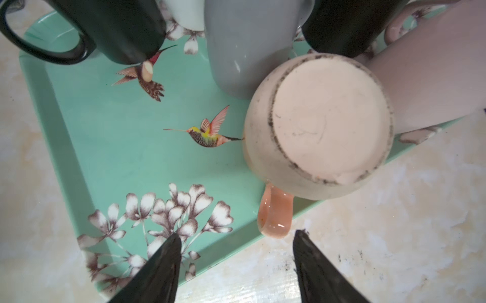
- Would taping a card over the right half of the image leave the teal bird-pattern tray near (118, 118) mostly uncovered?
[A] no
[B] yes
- B
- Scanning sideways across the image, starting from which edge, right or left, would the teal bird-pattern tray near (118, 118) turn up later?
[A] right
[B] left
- A
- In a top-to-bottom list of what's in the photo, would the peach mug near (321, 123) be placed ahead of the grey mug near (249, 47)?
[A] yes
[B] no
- B
